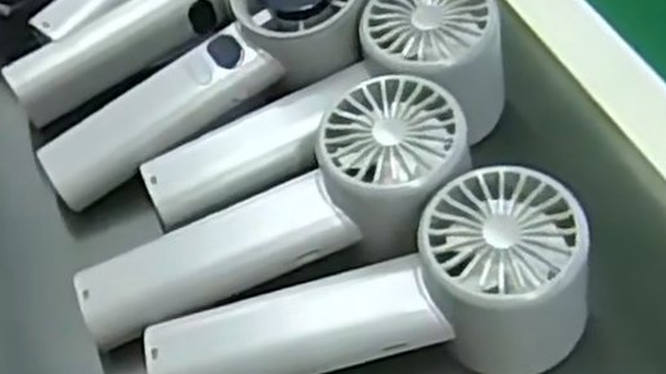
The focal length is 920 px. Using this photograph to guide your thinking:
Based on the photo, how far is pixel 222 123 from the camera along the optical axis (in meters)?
0.39

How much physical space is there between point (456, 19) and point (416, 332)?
12.7cm

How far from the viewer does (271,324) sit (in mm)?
327

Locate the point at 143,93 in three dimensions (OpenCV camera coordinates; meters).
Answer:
(-0.081, -0.040, 0.392)

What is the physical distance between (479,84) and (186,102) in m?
0.12

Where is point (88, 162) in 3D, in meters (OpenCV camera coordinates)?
(-0.103, -0.010, 0.384)

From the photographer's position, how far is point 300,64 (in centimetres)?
38.9

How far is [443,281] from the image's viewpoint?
30.2cm

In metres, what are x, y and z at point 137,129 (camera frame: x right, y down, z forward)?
(-0.083, -0.024, 0.386)

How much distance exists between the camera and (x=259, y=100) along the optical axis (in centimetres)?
38.9

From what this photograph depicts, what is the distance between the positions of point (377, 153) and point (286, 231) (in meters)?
0.05

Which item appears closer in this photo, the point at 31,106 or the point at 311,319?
the point at 311,319

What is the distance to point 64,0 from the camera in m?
0.44

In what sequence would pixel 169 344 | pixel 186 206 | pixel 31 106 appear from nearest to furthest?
pixel 169 344 → pixel 186 206 → pixel 31 106

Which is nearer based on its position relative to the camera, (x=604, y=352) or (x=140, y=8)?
(x=604, y=352)

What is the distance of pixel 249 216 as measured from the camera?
1.158 feet

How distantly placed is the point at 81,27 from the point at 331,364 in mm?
204

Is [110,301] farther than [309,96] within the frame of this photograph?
No

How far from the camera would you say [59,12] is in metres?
0.43

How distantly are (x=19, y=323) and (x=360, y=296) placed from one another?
14.3 cm

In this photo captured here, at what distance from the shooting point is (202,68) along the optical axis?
39.0 cm

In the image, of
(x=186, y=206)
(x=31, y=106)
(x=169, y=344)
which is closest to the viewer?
(x=169, y=344)
